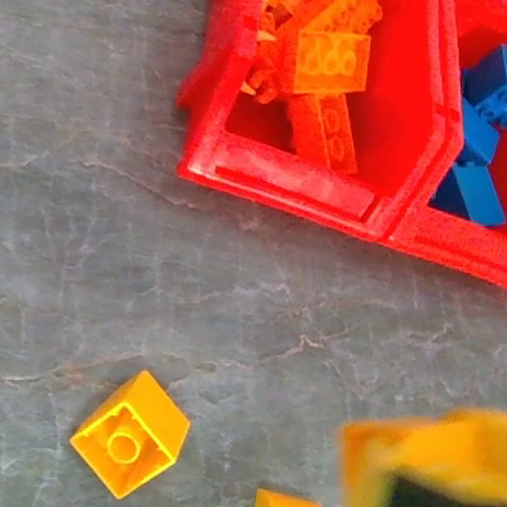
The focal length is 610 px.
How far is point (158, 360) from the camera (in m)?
0.281
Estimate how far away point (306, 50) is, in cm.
32.0
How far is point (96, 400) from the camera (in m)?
0.263
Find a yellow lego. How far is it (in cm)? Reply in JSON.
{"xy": [131, 441], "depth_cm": 24.6}
